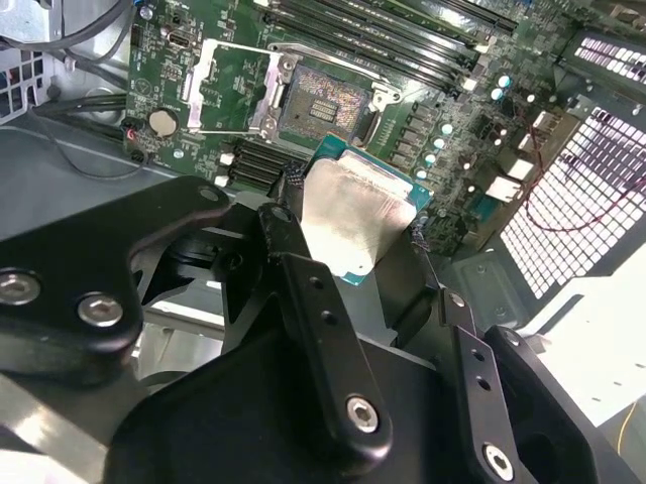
How far would I have to move to get from the point at [384, 374] to the point at [282, 212] in a straight line?
A. 3 centimeters
B. 10 centimeters
C. 5 centimeters
Answer:
C
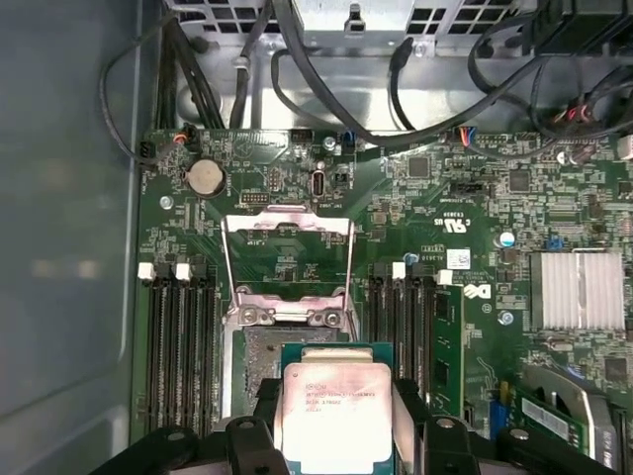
How far would I have to move to get from the point at [572, 71] to the point at [621, 179] in a straight line?
A. 13 centimeters
B. 7 centimeters
C. 25 centimeters
Answer:
B
